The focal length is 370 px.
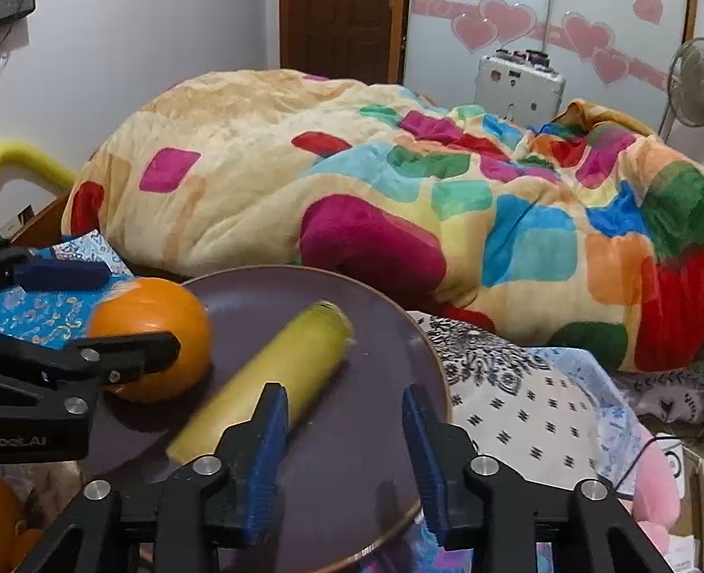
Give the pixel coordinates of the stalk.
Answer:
(271, 375)

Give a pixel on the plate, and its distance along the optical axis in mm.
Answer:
[353, 502], 136 mm

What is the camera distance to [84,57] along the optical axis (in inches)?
37.32

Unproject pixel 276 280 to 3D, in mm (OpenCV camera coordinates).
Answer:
(-50, -4, 243)

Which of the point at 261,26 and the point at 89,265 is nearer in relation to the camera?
the point at 89,265

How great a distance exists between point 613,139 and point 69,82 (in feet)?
5.429

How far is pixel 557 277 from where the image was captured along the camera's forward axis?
370 millimetres

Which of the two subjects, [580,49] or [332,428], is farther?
[580,49]

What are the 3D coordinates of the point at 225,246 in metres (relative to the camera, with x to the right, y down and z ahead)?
(-0.141, -0.046, 0.402)

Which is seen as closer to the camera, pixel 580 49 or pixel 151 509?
pixel 151 509

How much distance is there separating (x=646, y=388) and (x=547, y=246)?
238 mm

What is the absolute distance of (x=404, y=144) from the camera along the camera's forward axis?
2.064ft

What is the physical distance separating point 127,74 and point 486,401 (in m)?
1.751

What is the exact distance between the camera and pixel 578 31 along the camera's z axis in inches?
48.53

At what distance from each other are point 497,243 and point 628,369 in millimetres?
227

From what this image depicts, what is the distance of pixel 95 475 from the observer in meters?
0.126

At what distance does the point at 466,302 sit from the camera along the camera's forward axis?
0.391 meters

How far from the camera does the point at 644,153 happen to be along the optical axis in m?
0.453

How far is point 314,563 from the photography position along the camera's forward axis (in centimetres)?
10.8
